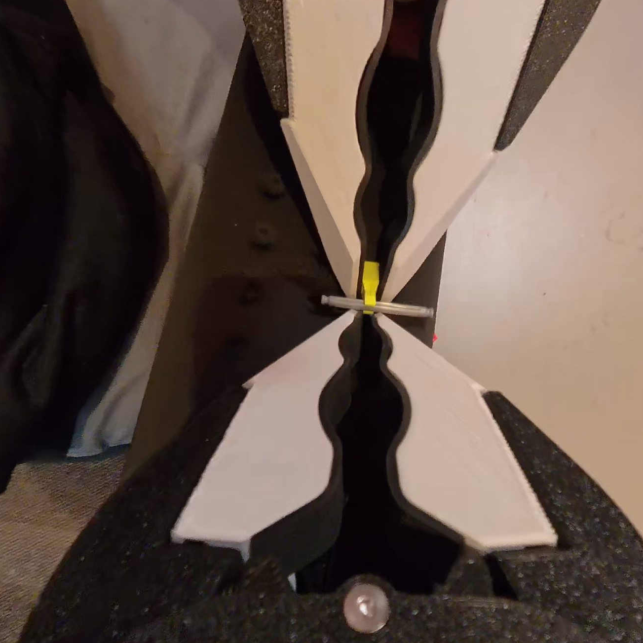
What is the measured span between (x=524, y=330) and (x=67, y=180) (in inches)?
10.37

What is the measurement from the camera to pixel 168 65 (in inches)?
14.28

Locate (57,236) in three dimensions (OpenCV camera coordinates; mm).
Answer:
(-146, -46, 250)

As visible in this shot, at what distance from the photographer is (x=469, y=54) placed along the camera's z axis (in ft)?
0.343

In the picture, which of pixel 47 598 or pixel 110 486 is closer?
pixel 47 598

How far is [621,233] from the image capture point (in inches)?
7.03

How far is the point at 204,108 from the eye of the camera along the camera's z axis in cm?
36.7

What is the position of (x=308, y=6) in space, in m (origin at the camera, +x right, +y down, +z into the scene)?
(-0.002, -0.076, 0.104)

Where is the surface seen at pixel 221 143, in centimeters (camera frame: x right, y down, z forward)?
(-3.7, -6.9, 16.9)

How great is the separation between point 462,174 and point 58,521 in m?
1.072

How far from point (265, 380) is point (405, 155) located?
0.282ft

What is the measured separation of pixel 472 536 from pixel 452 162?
0.101m

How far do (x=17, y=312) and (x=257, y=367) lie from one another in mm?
170

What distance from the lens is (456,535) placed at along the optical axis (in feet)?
0.197

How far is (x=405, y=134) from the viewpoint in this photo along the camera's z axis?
6.74 inches

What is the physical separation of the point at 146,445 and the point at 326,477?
0.295ft

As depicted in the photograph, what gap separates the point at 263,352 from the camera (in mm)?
146

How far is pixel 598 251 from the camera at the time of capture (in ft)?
0.578

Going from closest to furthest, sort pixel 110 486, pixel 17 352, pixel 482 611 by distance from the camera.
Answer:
1. pixel 482 611
2. pixel 17 352
3. pixel 110 486

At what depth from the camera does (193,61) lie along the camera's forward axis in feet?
1.214

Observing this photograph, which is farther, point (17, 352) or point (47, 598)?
point (17, 352)

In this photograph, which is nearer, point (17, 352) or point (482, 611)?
point (482, 611)

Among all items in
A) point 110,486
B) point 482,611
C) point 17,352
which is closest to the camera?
point 482,611
